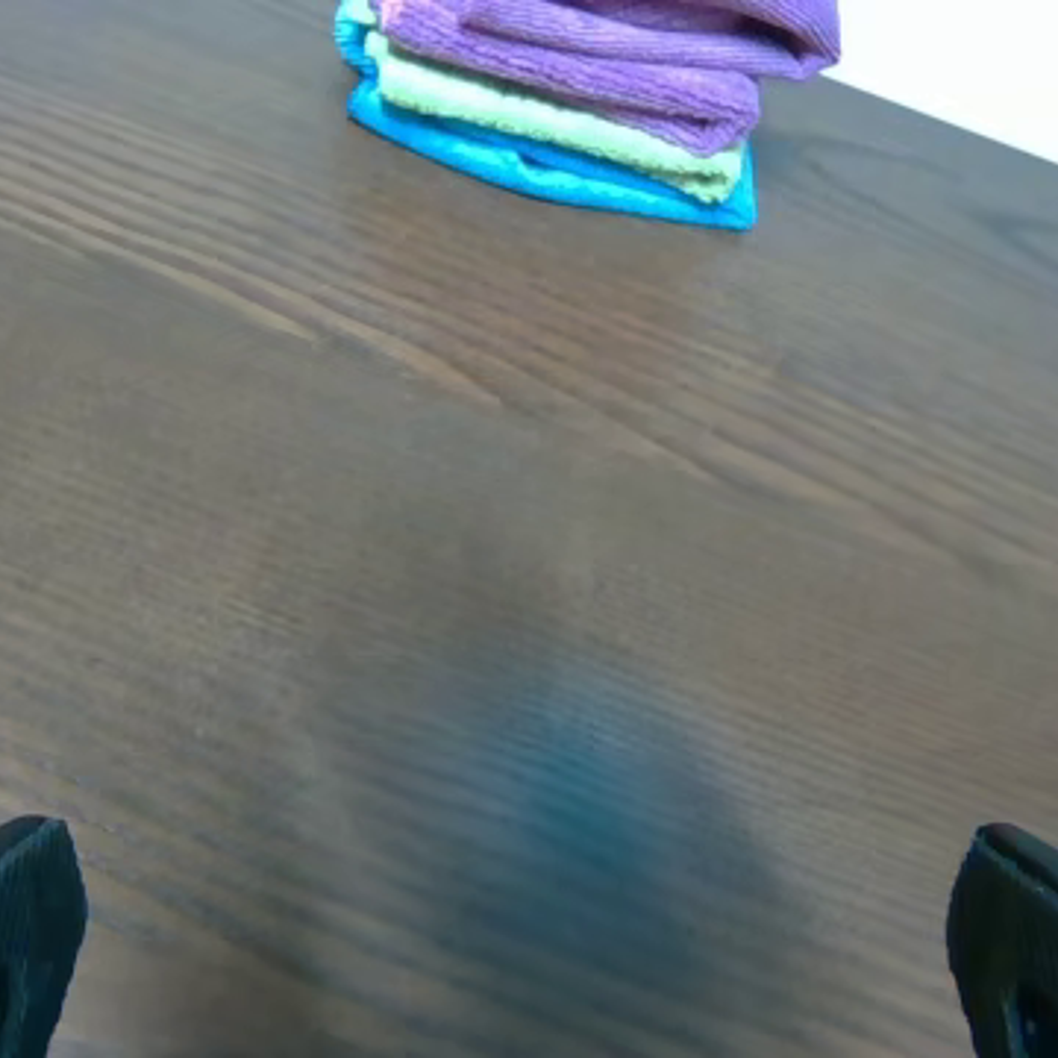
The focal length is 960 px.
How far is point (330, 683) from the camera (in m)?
0.232
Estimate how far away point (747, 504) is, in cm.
30.5
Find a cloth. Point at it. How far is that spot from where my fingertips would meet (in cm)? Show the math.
Where the fingertips would meet: at (496, 868), depth ~ 9.5 cm
Cloth: at (445, 92), depth ~ 36.0 cm
Ahead = object depth - fingertip depth = 36.0 - 9.5 = 26.5 cm
Right of the fingertips ~ -2.2 cm
Down from the fingertips ~ -19.9 cm
Straight-line distance = sqrt(ahead**2 + right**2 + down**2) = sqrt(26.5**2 + (-2.2)**2 + (-19.9)**2) = 33.2 cm
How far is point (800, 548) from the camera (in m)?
0.299
